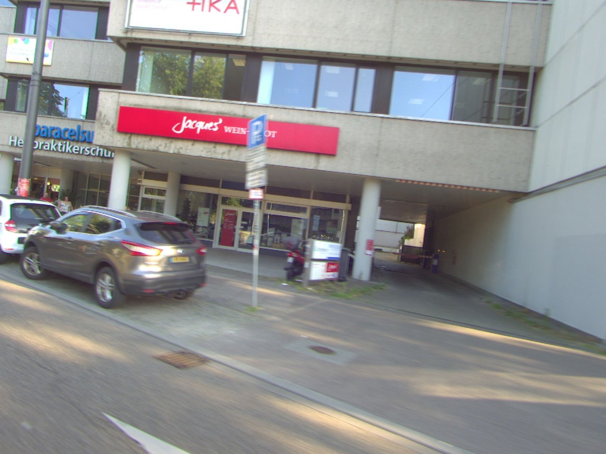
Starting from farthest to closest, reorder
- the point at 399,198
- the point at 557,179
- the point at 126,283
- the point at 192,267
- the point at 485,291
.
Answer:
1. the point at 399,198
2. the point at 485,291
3. the point at 557,179
4. the point at 192,267
5. the point at 126,283

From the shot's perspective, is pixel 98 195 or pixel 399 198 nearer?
pixel 399 198

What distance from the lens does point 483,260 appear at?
15233 millimetres

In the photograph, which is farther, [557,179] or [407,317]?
[557,179]

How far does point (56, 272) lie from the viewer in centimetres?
673

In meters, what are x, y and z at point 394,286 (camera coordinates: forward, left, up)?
(13.42, -3.25, -2.03)

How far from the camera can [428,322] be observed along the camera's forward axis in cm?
783

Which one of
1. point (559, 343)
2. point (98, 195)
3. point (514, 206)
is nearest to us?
point (559, 343)

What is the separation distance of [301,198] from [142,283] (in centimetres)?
1354

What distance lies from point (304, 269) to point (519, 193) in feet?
26.5

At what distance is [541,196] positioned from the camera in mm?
10710

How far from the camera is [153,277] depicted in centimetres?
584

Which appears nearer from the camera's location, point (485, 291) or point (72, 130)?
point (485, 291)

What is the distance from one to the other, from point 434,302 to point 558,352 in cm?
405

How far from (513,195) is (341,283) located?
667 centimetres

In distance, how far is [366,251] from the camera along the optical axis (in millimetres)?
13207

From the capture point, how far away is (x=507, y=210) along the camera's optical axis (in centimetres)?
1328

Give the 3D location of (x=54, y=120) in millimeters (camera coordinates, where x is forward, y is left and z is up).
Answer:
(18584, 12704, 5231)

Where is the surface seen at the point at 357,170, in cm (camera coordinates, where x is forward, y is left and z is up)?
(1282, -184, 184)

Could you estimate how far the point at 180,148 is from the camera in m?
13.2

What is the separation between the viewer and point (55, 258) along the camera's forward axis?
22.0ft

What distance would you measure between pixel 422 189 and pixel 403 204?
19.4ft

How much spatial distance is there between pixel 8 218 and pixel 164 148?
5.80 metres
